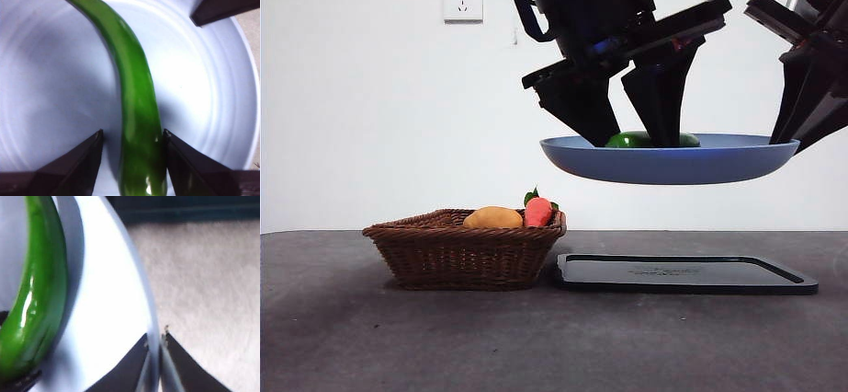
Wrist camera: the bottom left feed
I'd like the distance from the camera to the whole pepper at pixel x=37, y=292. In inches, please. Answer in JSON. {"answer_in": 6}
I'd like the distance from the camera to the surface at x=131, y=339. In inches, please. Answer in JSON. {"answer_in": 6}
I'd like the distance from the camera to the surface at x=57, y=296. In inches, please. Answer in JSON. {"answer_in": 6}
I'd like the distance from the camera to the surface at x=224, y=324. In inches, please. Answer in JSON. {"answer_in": 9}
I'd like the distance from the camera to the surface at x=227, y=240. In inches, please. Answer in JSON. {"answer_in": 9}
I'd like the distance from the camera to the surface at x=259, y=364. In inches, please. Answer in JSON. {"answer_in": 9}
